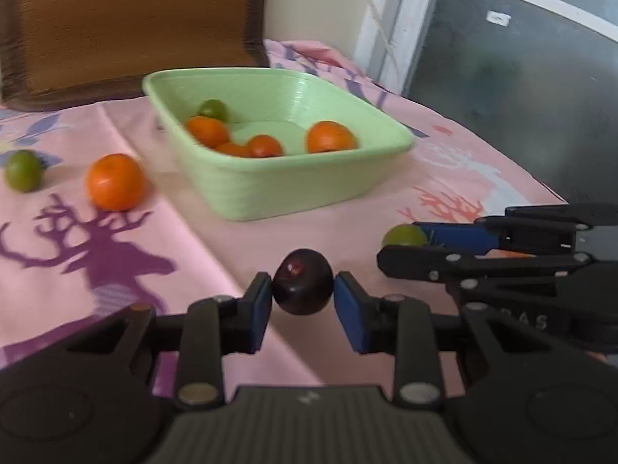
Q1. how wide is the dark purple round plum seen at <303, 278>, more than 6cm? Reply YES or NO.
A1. NO

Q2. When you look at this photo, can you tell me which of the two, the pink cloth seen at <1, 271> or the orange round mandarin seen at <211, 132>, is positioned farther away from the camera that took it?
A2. orange round mandarin

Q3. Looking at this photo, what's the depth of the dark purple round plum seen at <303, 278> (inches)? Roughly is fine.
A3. 5

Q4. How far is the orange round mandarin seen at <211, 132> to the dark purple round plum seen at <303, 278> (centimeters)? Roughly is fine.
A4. 14

